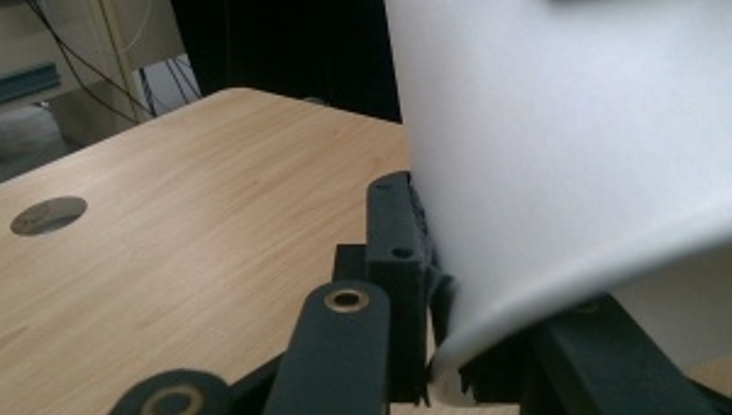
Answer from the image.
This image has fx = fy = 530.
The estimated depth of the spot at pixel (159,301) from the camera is 30 cm.
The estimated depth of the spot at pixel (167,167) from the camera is 43 cm.
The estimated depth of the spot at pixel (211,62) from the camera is 143 cm.
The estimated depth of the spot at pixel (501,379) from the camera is 8 cm.
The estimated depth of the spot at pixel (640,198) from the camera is 6 cm.
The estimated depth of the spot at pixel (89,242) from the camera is 35 cm.
